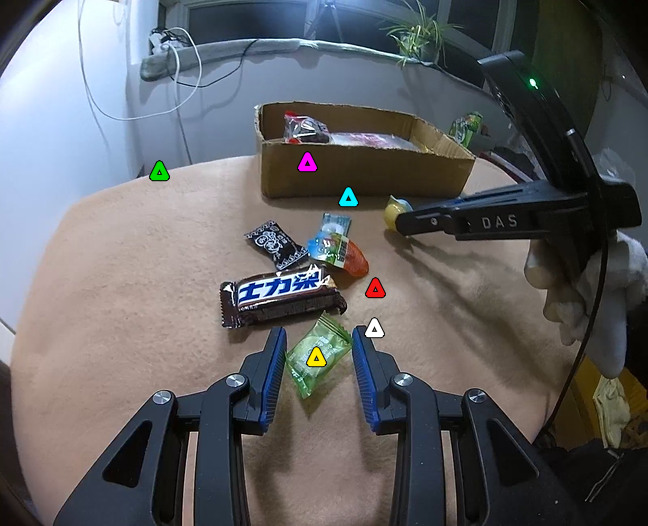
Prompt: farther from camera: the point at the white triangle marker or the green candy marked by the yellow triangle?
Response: the point at the white triangle marker

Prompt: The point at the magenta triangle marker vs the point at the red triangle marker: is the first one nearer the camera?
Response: no

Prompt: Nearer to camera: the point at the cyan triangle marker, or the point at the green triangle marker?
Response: the point at the cyan triangle marker

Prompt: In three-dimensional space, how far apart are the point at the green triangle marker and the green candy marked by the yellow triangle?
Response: 76.5 cm

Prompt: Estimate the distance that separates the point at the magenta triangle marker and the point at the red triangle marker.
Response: 12.6 cm

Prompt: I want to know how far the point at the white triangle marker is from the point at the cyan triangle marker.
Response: 15.3 cm

